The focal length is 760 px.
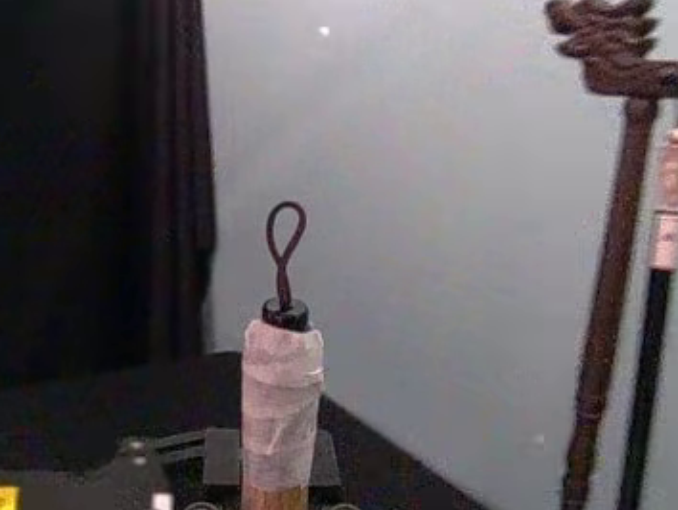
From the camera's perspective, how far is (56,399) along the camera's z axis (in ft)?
2.48

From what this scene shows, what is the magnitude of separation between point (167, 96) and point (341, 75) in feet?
1.00

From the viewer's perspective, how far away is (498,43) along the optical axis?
55.4 centimetres

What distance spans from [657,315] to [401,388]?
1.393 feet

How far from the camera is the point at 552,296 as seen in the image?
547 mm

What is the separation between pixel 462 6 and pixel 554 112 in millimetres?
118

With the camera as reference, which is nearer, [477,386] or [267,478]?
[267,478]

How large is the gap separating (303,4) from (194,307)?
438mm

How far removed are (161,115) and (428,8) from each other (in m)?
0.43

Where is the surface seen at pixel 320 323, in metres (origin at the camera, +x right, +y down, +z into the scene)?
(-0.021, 0.070, 0.795)

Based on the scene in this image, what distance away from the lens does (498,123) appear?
566 mm

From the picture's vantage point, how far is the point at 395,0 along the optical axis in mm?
637

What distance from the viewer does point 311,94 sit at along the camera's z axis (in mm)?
756

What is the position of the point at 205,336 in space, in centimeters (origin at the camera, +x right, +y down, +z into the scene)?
(-18.3, 11.1, 102.9)

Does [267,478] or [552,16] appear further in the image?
[552,16]

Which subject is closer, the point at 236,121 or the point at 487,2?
the point at 487,2

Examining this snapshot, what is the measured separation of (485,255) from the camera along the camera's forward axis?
0.59m

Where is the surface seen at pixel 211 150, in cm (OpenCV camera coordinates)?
(-16.4, -13.5, 95.7)

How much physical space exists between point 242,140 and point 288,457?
0.78 m

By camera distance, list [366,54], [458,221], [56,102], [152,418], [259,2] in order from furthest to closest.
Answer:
[56,102] > [259,2] > [152,418] > [366,54] > [458,221]

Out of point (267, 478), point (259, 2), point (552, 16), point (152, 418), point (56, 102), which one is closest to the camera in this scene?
point (267, 478)

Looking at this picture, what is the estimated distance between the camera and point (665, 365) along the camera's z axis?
1.593ft

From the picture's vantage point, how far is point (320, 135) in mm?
752
